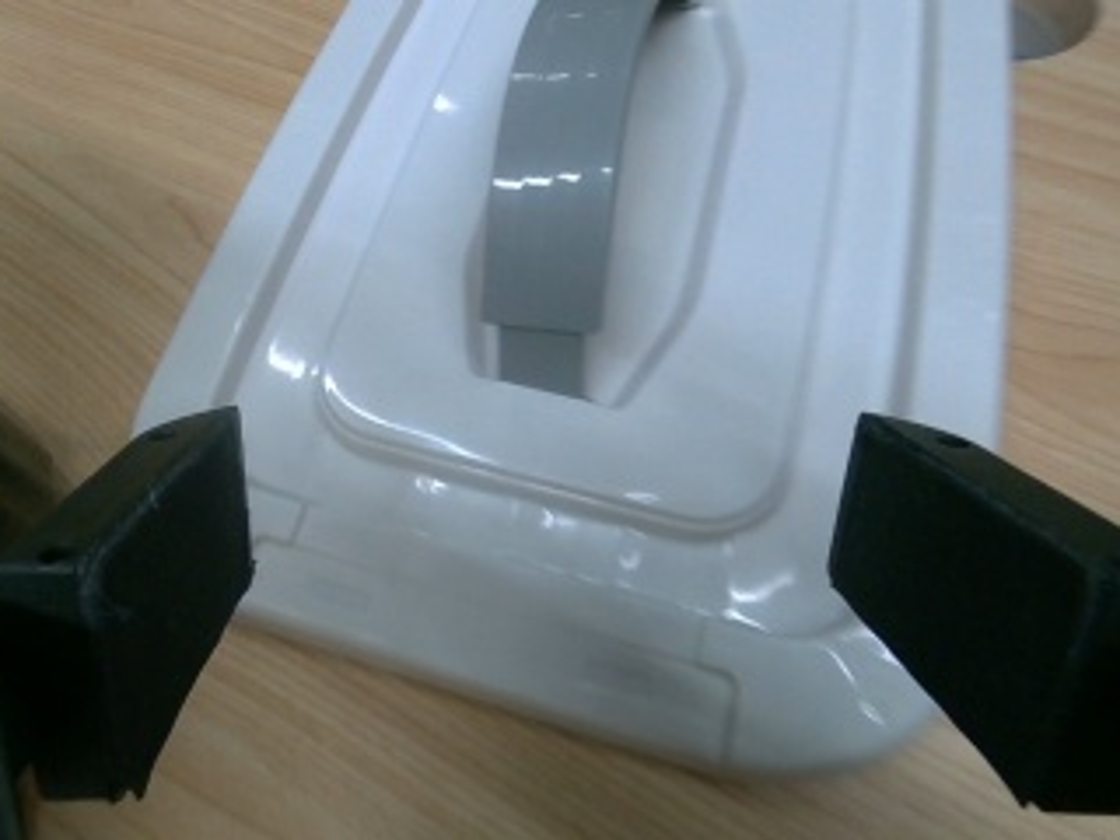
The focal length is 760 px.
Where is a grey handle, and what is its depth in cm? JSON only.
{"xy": [572, 187], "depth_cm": 14.1}
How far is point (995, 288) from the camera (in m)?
0.16
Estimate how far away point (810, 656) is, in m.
0.14
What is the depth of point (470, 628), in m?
0.14
